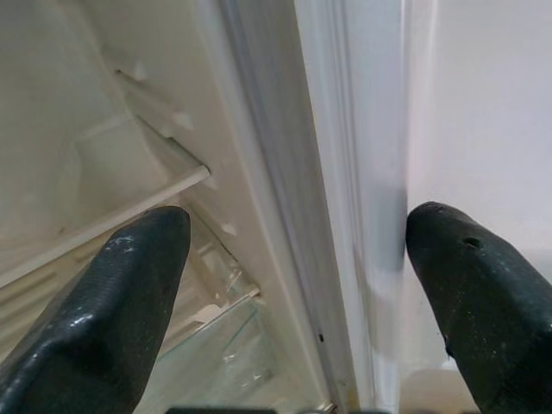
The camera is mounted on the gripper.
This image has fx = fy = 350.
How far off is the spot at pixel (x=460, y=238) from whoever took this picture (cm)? 7.5 cm
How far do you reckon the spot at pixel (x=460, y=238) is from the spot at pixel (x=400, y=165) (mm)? 25 mm
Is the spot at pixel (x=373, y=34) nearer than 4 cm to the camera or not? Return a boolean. false
